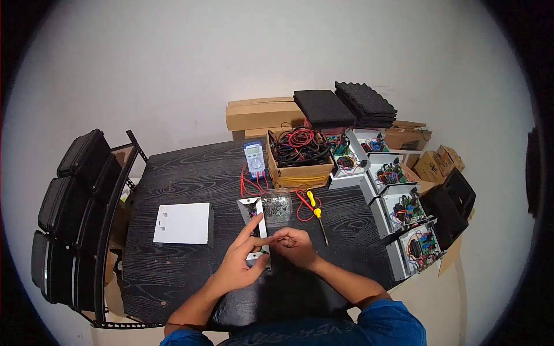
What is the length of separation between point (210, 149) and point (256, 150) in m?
0.272

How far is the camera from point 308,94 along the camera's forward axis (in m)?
0.689

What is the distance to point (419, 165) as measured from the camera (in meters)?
1.332

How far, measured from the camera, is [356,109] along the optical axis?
23.91 inches

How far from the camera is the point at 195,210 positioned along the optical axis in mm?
536

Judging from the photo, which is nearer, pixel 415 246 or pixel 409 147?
pixel 415 246

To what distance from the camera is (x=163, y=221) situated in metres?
0.500

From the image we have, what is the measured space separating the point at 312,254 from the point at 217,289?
232 millimetres

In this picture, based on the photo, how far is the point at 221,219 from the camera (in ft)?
1.894

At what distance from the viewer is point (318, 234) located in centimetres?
54.1

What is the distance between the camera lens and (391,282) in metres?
0.405

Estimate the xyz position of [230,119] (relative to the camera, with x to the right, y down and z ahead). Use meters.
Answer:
(-0.232, -0.314, 1.000)

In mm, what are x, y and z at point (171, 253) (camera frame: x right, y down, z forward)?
(-334, 276, 486)

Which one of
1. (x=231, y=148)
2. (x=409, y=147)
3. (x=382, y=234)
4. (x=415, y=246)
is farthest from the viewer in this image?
(x=409, y=147)

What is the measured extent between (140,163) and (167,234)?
128.3 centimetres

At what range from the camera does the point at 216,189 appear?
0.662 m

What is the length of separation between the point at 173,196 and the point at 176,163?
0.185 meters

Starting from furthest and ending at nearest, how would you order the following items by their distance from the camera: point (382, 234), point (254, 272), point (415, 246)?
point (382, 234) → point (415, 246) → point (254, 272)

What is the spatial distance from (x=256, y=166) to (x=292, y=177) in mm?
152

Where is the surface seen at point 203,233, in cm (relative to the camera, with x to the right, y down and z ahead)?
(-20.0, 18.3, 48.3)

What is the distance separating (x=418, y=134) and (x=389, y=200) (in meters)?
1.418

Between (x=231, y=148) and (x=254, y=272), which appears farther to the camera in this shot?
(x=231, y=148)
